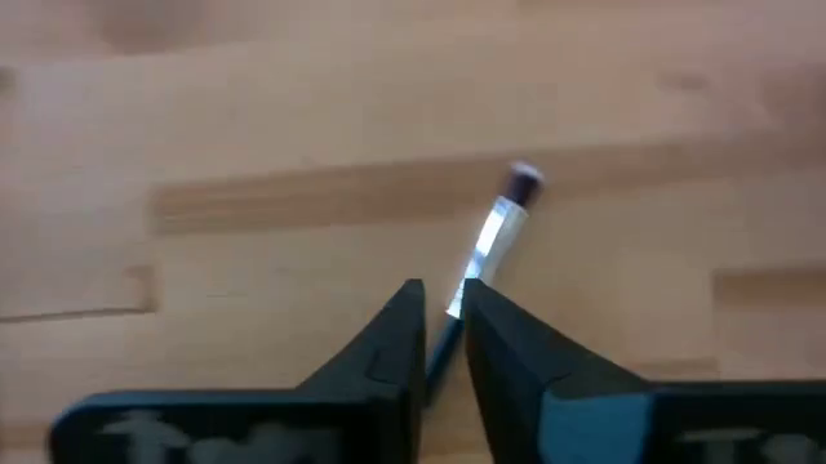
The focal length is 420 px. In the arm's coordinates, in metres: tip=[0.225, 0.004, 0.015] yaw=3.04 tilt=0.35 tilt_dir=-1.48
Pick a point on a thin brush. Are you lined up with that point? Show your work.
Thin brush: pixel (497, 239)
Where the gripper would land: (448, 283)
Offset right in the picture ≈ 0.016 m
Offset up in the picture ≈ 0.015 m
Picture right, in the arm's axes = (cos(yaw), sin(yaw)) = (cos(3.04), sin(3.04)) = (-0.995, 0.101)
Picture up, in the arm's axes = (-sin(yaw), cos(yaw)) = (-0.101, -0.995)
Move = offset right × picture right + offset up × picture up = 0.016 × (-0.995, 0.101) + 0.015 × (-0.101, -0.995) = (-0.017, -0.013) m
Goal = tip + move = (0.225, 0.004) + (-0.017, -0.013) = (0.208, -0.009) m
Distance to move = √((-0.017)² + (-0.013)²) = 0.021 m
Lined up (within 0.02 m)? 0.021 ≥ 0.02, so no
